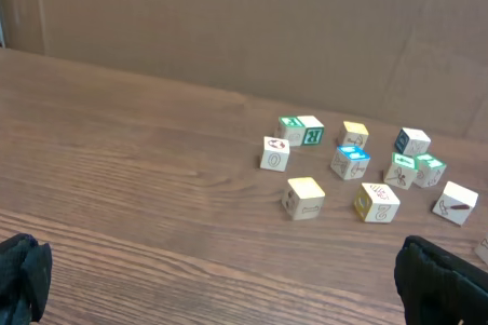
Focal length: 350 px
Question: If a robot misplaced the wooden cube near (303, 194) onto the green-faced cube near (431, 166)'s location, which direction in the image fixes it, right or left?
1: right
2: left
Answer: 2

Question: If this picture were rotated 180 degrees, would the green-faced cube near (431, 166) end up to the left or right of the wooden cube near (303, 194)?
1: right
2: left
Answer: 2

